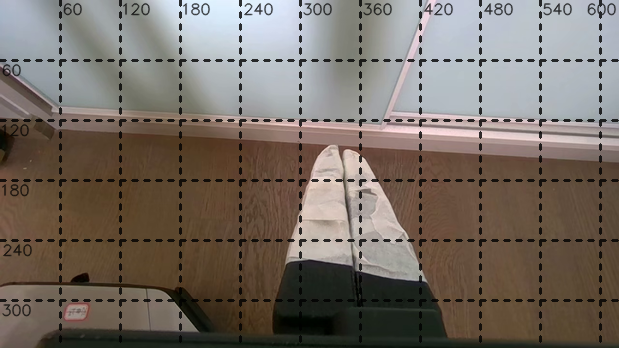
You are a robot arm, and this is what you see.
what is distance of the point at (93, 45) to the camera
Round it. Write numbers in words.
fifty-eight centimetres

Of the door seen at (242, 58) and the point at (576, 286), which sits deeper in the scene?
the point at (576, 286)

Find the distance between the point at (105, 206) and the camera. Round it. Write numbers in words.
seventy-six centimetres

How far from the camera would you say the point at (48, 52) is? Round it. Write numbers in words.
sixty-one centimetres

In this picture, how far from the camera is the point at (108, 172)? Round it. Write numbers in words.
eighty centimetres

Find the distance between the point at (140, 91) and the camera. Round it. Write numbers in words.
seventy-one centimetres

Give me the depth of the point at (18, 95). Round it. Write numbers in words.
seventy-one centimetres

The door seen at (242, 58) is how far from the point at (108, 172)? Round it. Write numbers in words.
forty-nine centimetres

